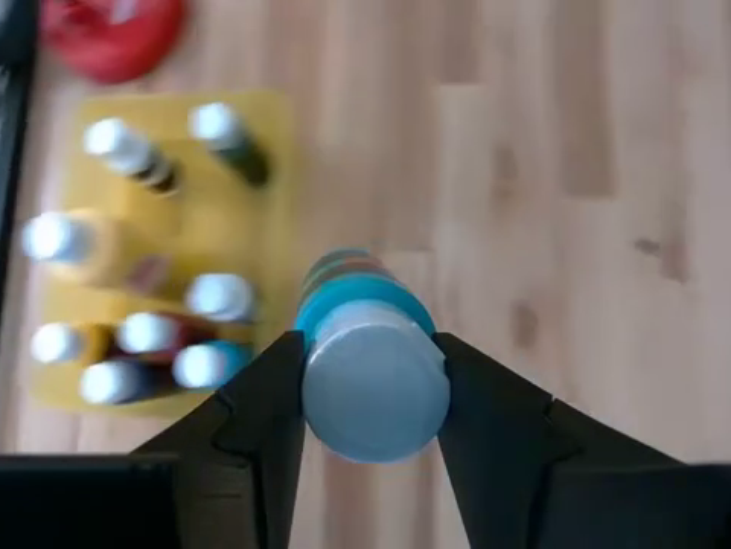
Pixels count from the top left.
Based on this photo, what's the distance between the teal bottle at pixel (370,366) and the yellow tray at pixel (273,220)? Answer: 35.4 cm.
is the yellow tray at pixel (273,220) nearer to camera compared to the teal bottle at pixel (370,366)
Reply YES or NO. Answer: NO.
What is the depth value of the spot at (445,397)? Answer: 9.1 cm.
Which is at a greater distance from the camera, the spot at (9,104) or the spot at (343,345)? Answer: The spot at (9,104).
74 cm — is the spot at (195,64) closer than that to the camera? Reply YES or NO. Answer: YES.
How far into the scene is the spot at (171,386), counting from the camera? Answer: 37.5 cm.
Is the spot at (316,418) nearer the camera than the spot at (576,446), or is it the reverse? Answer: The spot at (576,446).
